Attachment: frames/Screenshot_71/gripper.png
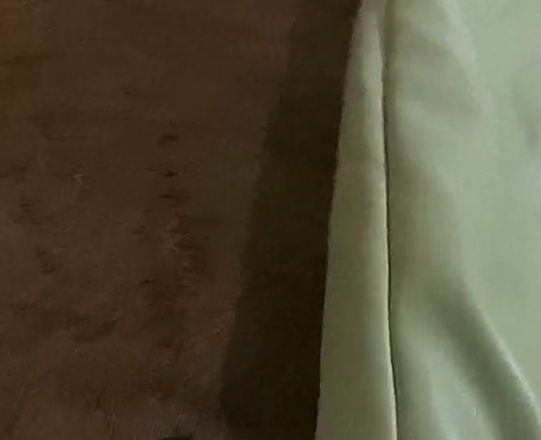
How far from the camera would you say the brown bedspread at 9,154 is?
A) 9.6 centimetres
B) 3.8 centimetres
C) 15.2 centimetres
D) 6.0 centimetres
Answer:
C)
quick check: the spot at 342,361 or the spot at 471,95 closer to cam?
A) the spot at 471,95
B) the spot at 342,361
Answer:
B)
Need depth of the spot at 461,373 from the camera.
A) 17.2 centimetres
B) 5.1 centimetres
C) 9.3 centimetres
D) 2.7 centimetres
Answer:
C)
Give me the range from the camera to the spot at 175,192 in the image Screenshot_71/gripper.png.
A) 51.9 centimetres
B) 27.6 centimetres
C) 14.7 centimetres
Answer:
C)
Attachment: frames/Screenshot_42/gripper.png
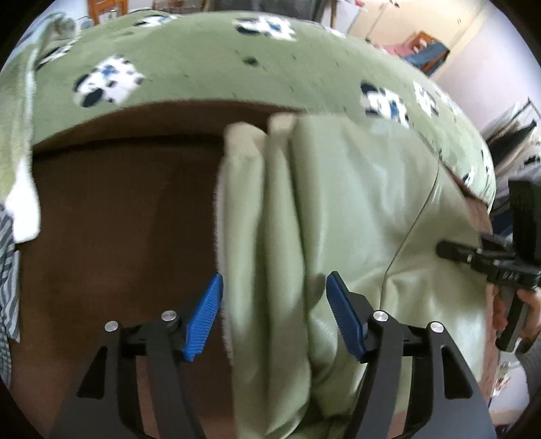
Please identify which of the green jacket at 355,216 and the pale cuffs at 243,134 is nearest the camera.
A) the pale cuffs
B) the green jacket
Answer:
B)
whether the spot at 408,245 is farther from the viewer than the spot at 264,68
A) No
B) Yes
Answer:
A)
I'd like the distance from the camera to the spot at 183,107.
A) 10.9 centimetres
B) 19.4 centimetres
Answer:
B)
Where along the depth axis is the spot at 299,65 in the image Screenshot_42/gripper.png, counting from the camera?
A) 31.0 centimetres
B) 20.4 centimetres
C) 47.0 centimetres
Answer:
B)
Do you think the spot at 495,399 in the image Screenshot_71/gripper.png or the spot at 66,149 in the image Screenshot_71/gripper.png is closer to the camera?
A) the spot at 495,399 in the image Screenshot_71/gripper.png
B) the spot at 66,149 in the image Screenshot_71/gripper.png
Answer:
A)
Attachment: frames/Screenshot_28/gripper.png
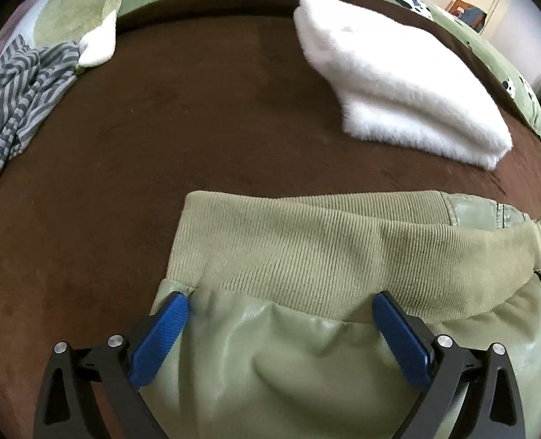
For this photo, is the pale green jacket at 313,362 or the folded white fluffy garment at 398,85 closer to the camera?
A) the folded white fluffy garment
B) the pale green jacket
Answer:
B)
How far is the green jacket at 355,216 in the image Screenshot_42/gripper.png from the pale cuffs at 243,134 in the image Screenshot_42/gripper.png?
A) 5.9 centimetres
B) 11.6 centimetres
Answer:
B)
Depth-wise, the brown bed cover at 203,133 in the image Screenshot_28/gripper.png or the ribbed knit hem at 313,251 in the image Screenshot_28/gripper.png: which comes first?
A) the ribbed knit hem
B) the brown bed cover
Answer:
A)
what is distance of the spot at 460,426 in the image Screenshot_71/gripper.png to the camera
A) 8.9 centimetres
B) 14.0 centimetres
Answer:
A)
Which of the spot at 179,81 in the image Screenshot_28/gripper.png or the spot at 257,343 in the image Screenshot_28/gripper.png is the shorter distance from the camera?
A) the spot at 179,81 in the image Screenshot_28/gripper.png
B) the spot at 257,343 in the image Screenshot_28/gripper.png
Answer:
B)
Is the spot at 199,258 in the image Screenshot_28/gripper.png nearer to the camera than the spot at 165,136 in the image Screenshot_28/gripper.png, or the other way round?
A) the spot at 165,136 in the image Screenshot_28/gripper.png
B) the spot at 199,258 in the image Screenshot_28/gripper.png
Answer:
B)
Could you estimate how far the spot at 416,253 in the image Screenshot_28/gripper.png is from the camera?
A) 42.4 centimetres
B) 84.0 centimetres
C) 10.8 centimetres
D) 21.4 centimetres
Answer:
C)
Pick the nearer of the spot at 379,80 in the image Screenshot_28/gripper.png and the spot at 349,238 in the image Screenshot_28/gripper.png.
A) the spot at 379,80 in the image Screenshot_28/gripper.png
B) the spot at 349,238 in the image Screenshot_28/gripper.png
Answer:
B)
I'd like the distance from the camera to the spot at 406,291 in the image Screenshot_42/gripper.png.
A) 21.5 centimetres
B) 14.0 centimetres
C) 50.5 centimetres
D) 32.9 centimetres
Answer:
B)
